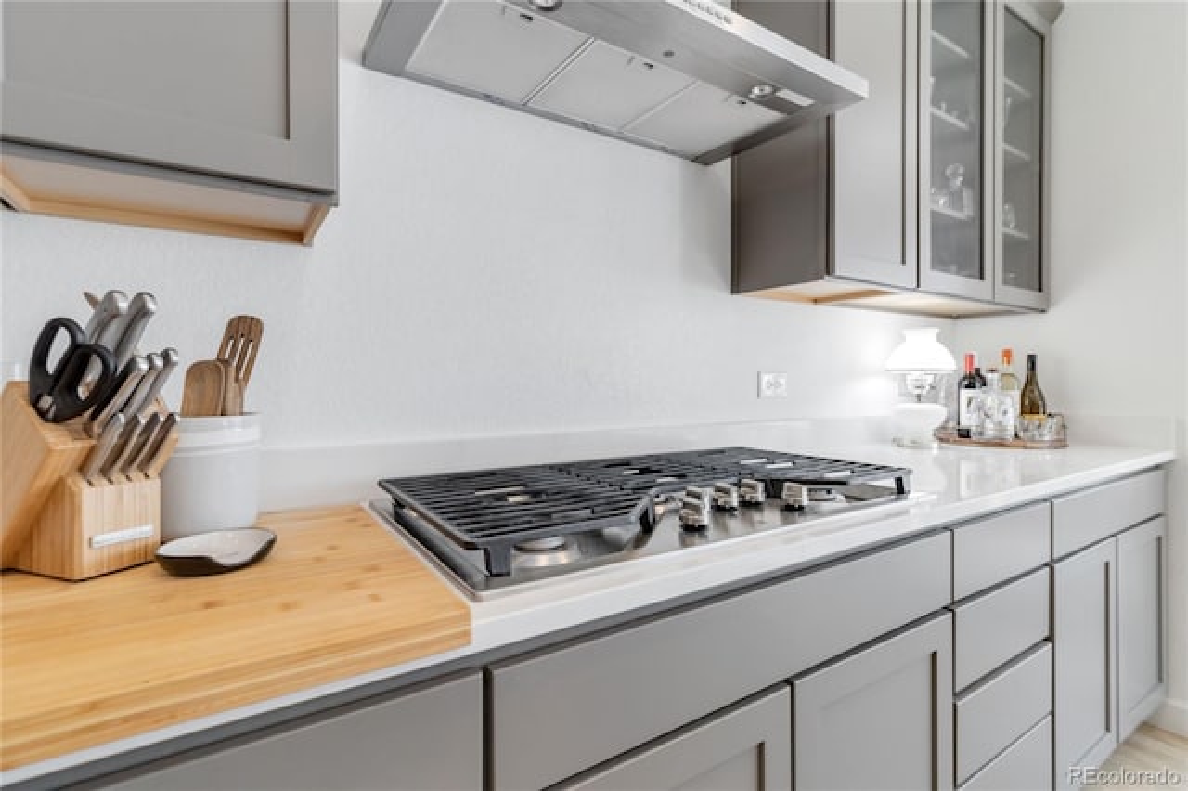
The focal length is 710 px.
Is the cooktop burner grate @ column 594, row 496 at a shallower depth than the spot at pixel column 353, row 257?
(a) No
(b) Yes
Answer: (b)
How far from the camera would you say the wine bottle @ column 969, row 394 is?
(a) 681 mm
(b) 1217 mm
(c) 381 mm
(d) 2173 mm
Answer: (d)
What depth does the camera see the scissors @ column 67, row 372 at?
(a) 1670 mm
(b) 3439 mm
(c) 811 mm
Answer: (c)
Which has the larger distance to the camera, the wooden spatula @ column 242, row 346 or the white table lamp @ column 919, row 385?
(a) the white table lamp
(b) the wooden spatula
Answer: (a)
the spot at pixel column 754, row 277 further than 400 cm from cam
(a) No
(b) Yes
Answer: (a)
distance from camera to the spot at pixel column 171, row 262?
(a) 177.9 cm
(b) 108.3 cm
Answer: (b)
